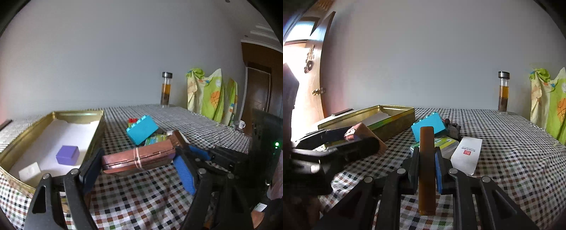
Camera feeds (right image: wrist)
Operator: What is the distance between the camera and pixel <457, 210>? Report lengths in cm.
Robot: 4.4 cm
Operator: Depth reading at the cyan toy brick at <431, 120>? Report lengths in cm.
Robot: 21.1 cm
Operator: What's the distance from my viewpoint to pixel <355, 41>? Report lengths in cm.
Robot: 52.3 cm
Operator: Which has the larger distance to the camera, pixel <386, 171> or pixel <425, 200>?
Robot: Pixel <386, 171>
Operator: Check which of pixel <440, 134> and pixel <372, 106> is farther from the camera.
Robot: Pixel <372, 106>
